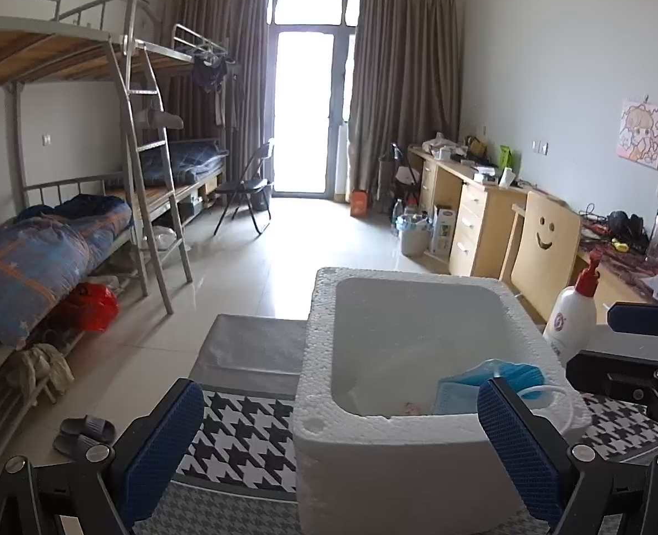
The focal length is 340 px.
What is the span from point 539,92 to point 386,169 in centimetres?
160.7

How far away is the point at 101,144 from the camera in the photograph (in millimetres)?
2435

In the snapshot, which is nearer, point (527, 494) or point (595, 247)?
point (527, 494)

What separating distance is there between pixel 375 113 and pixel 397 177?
2.729 feet

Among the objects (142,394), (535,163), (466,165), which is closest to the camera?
(142,394)

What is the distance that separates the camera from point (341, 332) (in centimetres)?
28.8

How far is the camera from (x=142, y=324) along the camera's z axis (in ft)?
5.226

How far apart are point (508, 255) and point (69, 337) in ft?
6.772

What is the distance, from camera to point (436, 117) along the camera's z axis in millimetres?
3332

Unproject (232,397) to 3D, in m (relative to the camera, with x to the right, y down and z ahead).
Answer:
(-0.108, 0.143, 0.352)

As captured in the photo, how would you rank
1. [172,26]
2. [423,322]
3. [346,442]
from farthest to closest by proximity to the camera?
1. [172,26]
2. [423,322]
3. [346,442]

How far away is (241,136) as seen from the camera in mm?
3304

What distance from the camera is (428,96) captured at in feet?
10.641

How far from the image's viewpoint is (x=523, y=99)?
2.022m

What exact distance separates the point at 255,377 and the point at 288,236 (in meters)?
2.471

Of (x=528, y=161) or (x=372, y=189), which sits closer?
(x=528, y=161)

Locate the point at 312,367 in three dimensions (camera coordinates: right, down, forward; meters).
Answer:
(-0.009, 0.055, 0.184)

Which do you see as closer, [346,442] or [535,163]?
[346,442]

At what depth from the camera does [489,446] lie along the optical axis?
0.453 feet

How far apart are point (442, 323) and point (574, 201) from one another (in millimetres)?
1875

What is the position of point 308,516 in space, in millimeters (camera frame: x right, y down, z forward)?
(-15, 164, 183)

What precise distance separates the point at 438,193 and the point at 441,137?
971 mm

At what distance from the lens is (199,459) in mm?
272
